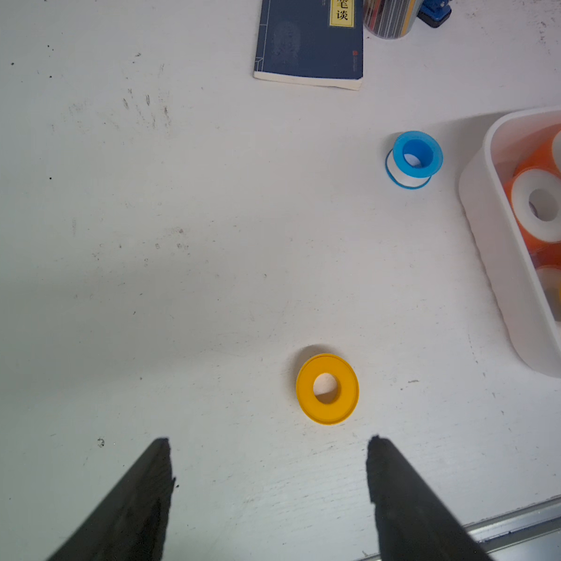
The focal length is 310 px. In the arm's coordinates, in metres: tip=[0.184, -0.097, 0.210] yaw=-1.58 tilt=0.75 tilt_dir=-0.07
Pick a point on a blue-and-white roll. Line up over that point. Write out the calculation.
Blue-and-white roll: at (414, 160)
Spot straight below the gripper: (267, 399)
Error right in the picture: about 0.165 m
Error up in the picture: about 0.240 m
Picture right, in the arm's axes = (cos(yaw), sin(yaw)) = (cos(-1.58), sin(-1.58)) = (-0.009, -1.000)
Picture up, in the arm's axes = (-sin(yaw), cos(yaw)) = (1.000, -0.009)
Move = error right * picture right + error up * picture up = 0.165 * (-0.009, -1.000) + 0.240 * (1.000, -0.009) = (0.239, -0.167) m
New position = tip + move = (0.184, -0.097) + (0.239, -0.167) = (0.423, -0.264) m
Length of the move = sqrt(0.239^2 + (-0.167)^2) = 0.292 m
Lined up before moving (within 0.02 m)? 0.292 >= 0.02, so no
